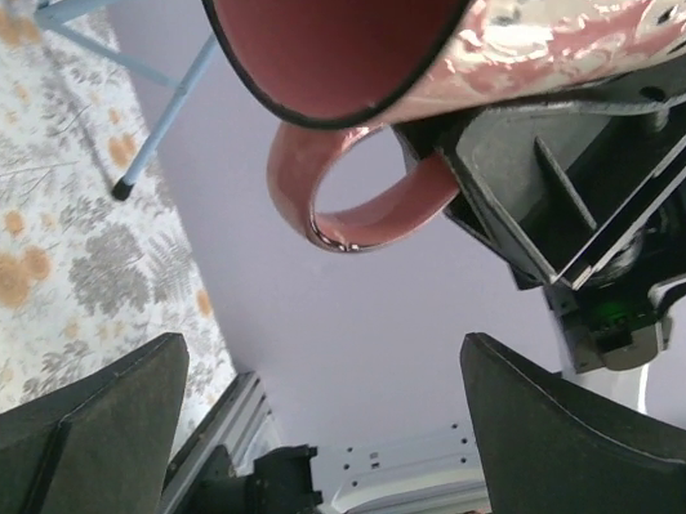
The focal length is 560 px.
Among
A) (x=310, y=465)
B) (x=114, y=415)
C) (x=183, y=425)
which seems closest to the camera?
(x=114, y=415)

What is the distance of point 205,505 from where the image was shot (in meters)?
0.592

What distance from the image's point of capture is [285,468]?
0.577m

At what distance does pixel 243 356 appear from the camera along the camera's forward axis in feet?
2.989

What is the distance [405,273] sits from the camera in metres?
0.863

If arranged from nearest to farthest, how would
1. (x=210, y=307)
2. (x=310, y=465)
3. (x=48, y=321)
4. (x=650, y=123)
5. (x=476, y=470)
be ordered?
(x=650, y=123), (x=48, y=321), (x=476, y=470), (x=310, y=465), (x=210, y=307)

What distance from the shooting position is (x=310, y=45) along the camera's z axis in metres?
0.118

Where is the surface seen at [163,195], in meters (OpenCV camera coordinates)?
(-0.251, -0.086, 0.769)

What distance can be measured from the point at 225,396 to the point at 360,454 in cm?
29.9

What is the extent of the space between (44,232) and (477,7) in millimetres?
515

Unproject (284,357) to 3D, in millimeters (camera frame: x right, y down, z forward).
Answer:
(-97, 165, 907)

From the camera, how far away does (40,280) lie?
47.7 centimetres

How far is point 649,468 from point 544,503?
3.4cm

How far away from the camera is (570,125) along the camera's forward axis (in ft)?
0.546

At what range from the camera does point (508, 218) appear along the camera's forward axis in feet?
0.536

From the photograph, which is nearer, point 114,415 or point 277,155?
point 114,415

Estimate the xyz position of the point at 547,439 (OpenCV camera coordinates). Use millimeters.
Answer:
(33, 29, 89)

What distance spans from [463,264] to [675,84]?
688 millimetres

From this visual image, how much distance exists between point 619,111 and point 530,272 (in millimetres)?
56

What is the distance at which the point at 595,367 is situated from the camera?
344mm

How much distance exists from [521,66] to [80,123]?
62.6 centimetres

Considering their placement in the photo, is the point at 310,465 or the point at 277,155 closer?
the point at 277,155

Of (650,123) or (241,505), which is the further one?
(241,505)
